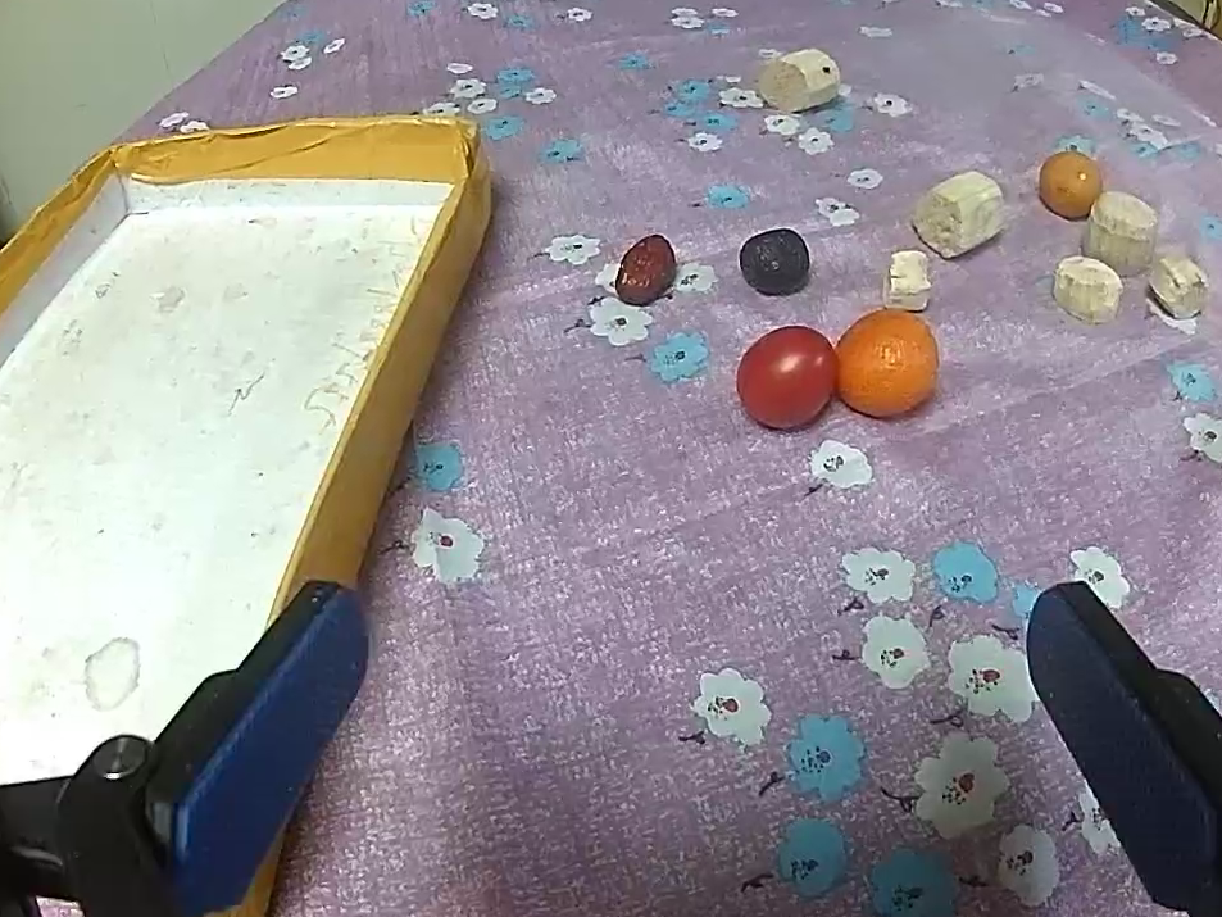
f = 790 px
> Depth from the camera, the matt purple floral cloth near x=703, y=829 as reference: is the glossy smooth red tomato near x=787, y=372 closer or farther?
farther
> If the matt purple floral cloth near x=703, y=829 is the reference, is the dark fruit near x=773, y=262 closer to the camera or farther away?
farther
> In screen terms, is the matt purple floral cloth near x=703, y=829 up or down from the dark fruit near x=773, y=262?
down
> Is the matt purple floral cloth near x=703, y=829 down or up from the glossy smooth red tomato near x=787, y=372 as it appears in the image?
down
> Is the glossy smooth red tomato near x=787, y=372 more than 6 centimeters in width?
no
